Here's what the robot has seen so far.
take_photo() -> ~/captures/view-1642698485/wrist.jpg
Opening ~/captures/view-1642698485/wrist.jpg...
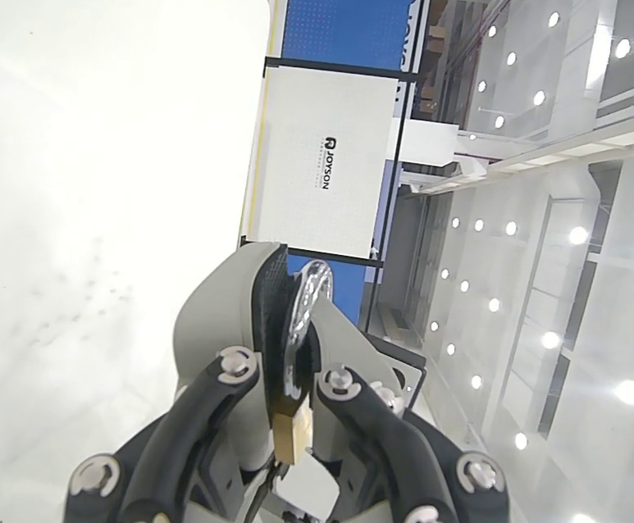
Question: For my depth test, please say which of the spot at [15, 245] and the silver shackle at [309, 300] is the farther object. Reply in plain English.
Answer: The spot at [15, 245], by depth.

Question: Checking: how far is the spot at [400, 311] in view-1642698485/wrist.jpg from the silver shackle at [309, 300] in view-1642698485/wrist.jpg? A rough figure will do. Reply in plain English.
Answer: roughly 7.6 m

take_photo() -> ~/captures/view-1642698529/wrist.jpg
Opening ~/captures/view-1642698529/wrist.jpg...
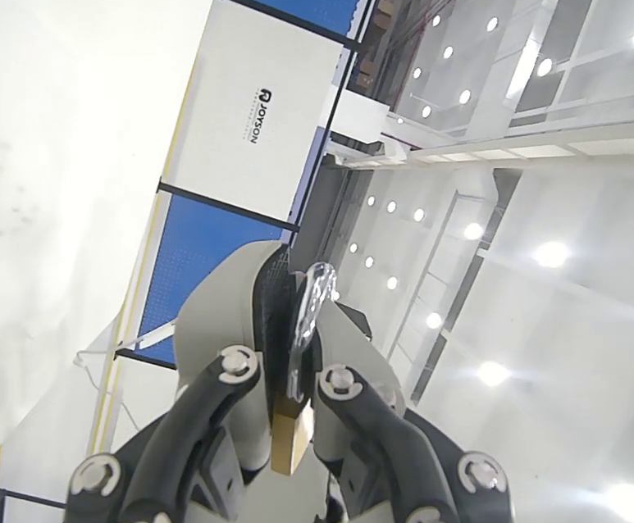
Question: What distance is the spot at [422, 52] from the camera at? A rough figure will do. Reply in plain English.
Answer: 6.5 m, roughly.

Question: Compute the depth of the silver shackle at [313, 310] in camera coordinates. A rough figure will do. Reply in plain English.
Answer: 0.1 m from the camera.

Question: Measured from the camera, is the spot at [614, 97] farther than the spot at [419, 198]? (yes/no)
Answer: no

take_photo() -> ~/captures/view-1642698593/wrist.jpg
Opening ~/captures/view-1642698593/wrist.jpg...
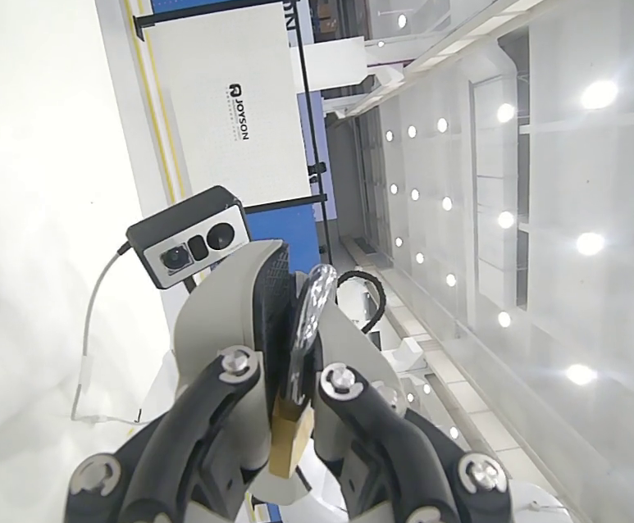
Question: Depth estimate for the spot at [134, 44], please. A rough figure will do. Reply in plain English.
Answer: The depth is 2.6 m.

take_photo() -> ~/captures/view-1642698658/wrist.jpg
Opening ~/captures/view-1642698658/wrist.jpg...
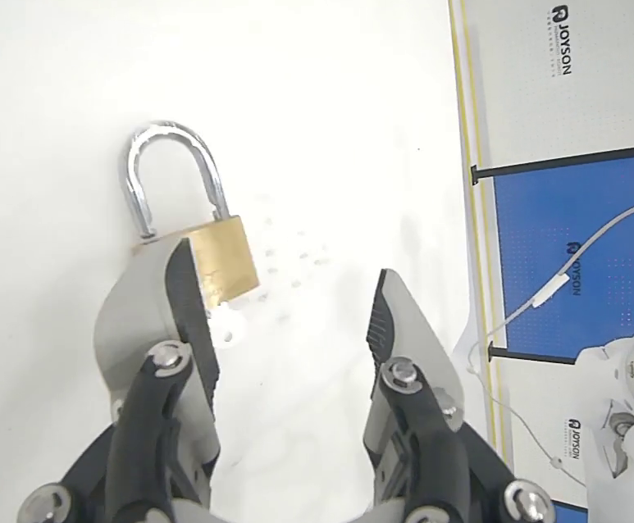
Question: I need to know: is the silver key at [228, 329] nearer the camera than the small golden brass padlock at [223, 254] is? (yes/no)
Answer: no

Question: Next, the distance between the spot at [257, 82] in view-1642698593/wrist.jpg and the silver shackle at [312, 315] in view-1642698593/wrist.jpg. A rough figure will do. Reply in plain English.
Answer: The distance is about 3.0 m.

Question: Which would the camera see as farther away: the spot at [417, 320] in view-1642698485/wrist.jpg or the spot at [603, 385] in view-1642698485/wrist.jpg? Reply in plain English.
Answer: The spot at [417, 320] in view-1642698485/wrist.jpg, I'd say.

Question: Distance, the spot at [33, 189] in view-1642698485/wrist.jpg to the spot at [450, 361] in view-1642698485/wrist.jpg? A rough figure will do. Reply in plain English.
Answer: Around 7.1 m.

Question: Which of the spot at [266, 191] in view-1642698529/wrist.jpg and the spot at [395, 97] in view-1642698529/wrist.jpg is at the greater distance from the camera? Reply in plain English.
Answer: It would be the spot at [395, 97] in view-1642698529/wrist.jpg.

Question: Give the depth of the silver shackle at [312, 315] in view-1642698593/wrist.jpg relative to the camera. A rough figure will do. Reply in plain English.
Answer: Approximately 0.1 m.

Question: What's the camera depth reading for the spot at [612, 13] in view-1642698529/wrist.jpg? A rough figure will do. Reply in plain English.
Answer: Close to 4.0 m.

